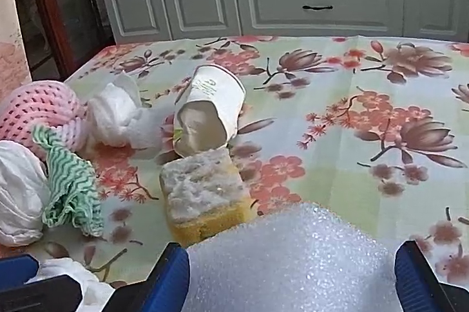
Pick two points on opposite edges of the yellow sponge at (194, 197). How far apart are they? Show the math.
True span ≈ 4.9 cm
Endpoints: (166, 209), (240, 178)
Span in pixels = √((240 - 166)² + (209 - 178)²) = 80 px
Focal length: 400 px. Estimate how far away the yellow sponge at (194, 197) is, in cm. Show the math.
Distance from the camera = focal length × true span / span in pixels = 400 × 4.9 / 80 = 24.5 cm
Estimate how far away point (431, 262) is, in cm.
21.1
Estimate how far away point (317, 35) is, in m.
1.713
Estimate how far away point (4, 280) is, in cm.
17.0
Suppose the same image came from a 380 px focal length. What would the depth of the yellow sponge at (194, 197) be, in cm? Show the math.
Distance from the camera = focal length × true span / span in pixels = 380 × 4.9 / 80 = 23.3 cm
